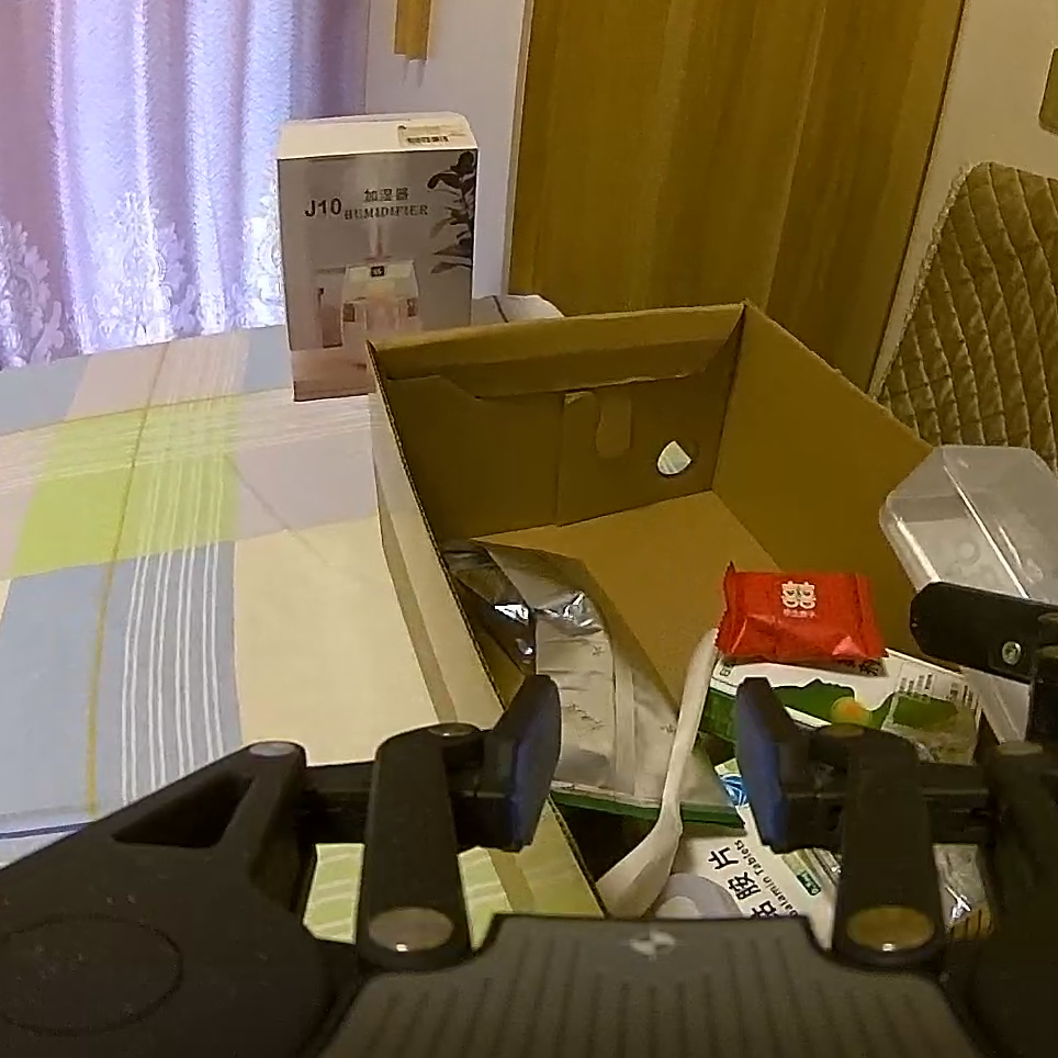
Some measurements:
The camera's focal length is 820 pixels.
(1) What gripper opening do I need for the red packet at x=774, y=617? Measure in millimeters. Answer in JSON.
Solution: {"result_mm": 39}
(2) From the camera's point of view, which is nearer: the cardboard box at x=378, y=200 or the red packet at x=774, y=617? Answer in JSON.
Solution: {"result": "red packet"}
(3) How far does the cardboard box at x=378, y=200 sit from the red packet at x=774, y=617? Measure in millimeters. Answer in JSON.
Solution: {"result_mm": 366}
